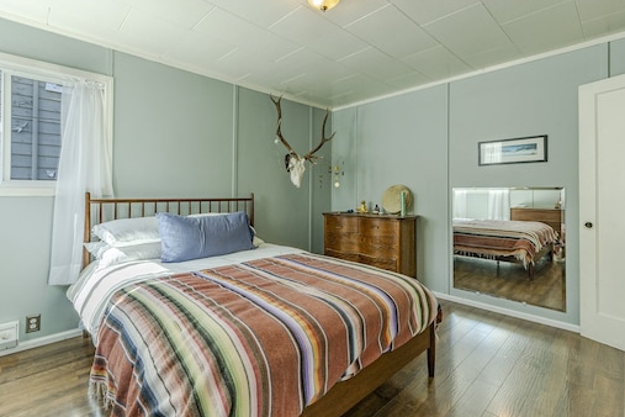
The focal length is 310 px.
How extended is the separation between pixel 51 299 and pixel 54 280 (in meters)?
0.20

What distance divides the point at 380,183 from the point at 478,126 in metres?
1.38

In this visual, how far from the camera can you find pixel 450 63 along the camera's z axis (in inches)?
129

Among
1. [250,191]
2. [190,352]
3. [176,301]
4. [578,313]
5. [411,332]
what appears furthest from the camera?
[250,191]

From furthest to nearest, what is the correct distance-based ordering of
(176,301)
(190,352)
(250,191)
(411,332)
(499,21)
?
(250,191) → (499,21) → (411,332) → (176,301) → (190,352)

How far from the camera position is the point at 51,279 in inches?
97.4

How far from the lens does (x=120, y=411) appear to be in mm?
1369

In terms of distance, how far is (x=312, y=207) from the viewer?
4.74 metres

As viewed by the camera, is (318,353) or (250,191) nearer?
(318,353)

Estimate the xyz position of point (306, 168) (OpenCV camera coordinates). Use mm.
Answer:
(-105, -610, 4650)

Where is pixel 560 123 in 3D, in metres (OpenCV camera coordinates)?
(2.34, -0.81, 3.06)

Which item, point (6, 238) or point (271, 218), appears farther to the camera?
point (271, 218)

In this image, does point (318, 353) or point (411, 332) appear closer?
point (318, 353)

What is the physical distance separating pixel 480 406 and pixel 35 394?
106 inches

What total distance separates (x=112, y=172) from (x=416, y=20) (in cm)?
292

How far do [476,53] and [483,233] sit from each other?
1886 mm

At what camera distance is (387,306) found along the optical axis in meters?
1.84

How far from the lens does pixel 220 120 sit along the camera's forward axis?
140 inches

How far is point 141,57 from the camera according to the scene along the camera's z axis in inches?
114

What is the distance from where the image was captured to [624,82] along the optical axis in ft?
8.53

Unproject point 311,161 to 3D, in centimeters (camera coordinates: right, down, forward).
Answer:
(-3, -68, 441)

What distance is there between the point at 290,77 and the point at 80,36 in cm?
204

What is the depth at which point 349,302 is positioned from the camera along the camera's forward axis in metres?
1.70
